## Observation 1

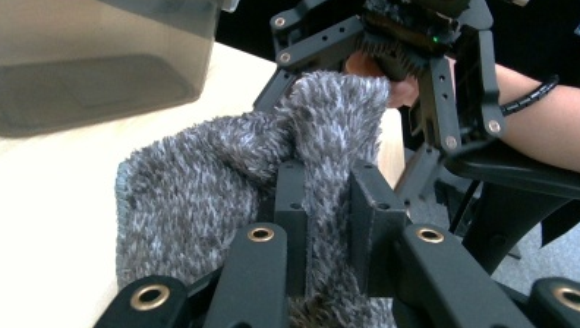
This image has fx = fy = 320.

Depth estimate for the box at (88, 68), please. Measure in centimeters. 25.7
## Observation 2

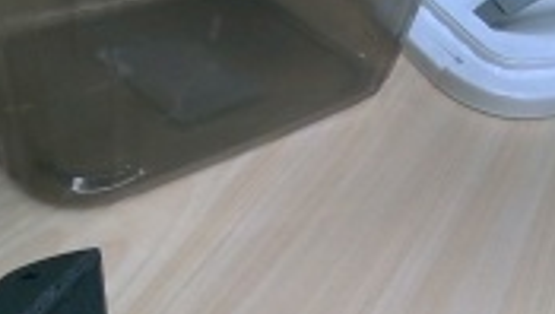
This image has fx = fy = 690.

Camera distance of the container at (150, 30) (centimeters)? 22.4
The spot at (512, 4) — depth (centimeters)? 41.1
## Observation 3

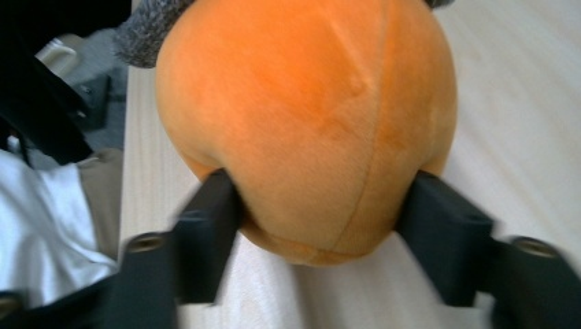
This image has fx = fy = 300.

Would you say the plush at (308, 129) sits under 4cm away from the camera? No
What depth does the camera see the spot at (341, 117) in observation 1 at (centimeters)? 9.7
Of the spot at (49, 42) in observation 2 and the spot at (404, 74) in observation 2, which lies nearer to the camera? spot at (49, 42) in observation 2
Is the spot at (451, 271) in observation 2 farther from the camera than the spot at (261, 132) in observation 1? Yes
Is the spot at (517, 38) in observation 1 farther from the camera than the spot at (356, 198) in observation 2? Yes
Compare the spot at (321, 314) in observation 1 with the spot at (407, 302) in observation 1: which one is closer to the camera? spot at (407, 302) in observation 1
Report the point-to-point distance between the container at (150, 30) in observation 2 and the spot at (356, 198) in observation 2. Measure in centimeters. 11.2
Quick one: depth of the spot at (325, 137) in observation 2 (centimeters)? 31.9
